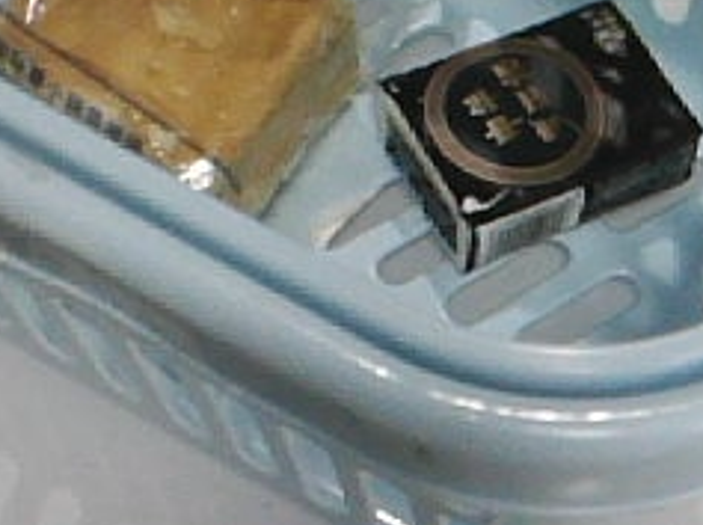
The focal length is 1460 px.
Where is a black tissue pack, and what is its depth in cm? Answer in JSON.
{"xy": [541, 131], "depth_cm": 39.7}
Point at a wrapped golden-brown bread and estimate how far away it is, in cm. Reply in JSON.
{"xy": [176, 28], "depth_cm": 37.6}
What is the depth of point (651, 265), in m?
0.410
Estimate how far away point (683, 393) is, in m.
0.189
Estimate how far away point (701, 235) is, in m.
0.416
